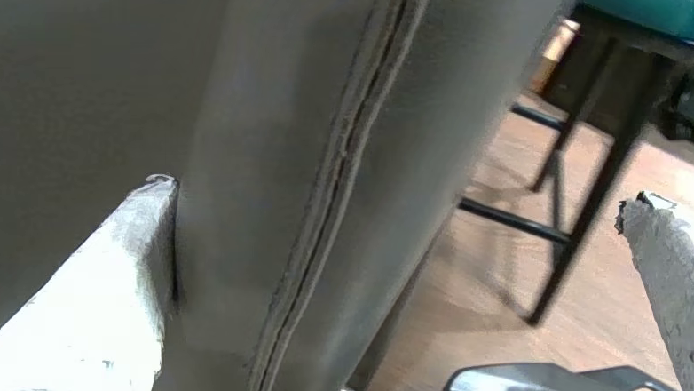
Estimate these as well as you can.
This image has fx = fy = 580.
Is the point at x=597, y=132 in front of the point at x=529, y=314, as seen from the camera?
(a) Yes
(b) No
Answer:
(b)
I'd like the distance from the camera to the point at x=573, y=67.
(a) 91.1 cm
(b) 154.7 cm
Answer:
(b)
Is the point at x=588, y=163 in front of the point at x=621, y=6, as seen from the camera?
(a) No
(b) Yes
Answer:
(a)
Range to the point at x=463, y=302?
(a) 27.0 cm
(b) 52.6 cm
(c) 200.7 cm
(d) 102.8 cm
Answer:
(d)
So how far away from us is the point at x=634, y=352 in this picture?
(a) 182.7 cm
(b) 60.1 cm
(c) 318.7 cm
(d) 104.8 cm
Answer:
(d)
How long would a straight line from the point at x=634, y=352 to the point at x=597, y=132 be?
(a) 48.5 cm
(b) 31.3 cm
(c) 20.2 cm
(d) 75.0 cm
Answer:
(d)
